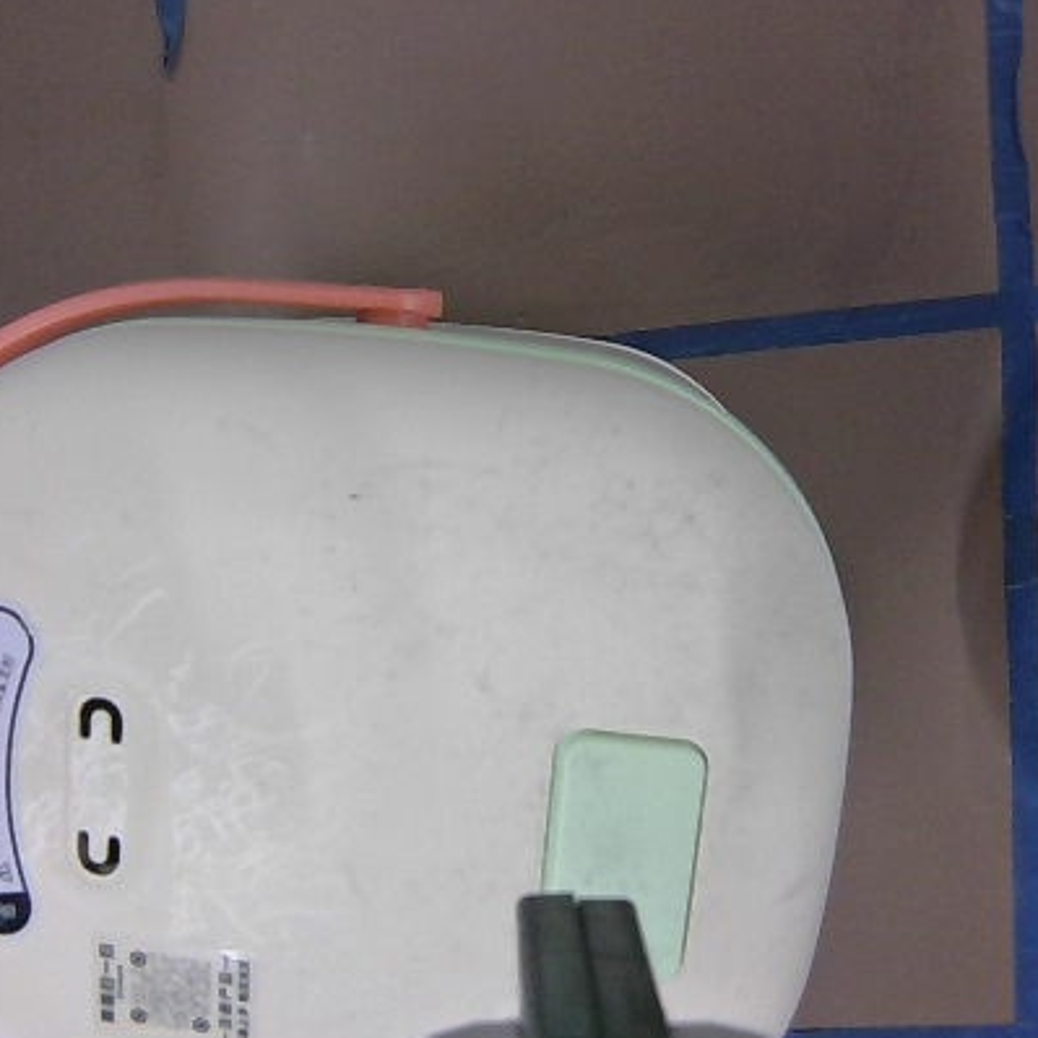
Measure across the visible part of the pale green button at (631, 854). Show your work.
Physical span ~ 2.6 cm
Opposite edges: (548, 845), (695, 861)
Span in pixels = sqrt((695 - 548)**2 + (861 - 845)**2) = 148 px
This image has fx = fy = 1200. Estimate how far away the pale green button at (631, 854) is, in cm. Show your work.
Depth = focal length * physical span / span in pixels = 1200 * 2.6 / 148 = 21.1 cm
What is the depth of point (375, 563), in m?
0.205
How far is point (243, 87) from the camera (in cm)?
37.3
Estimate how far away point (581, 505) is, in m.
0.200
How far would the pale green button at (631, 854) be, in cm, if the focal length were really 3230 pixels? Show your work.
Depth = focal length * physical span / span in pixels = 3230 * 2.6 / 148 = 56.7 cm
